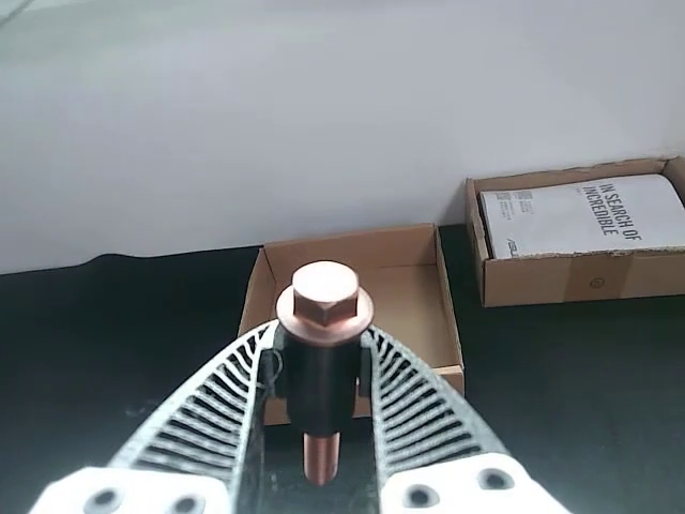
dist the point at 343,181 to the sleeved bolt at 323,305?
13.7 inches.
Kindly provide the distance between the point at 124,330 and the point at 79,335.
1.7 inches.
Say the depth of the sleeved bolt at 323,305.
4.4 inches.
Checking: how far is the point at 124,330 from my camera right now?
17.4 inches.
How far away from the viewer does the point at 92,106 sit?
16.4 inches.
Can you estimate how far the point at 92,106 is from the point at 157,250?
6.5 inches.
